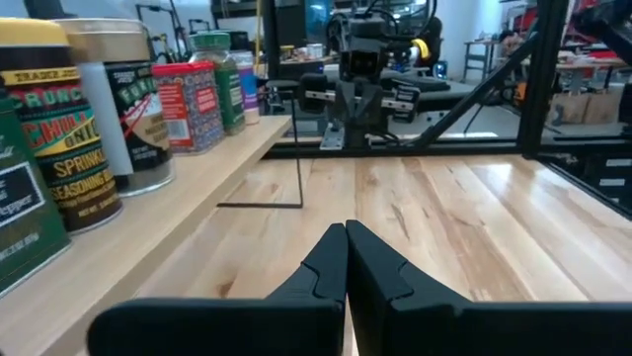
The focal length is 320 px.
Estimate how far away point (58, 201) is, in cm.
17.2
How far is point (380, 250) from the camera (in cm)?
7.9
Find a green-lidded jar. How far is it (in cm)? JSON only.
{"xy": [211, 43], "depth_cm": 34.5}
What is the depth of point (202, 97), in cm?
32.1
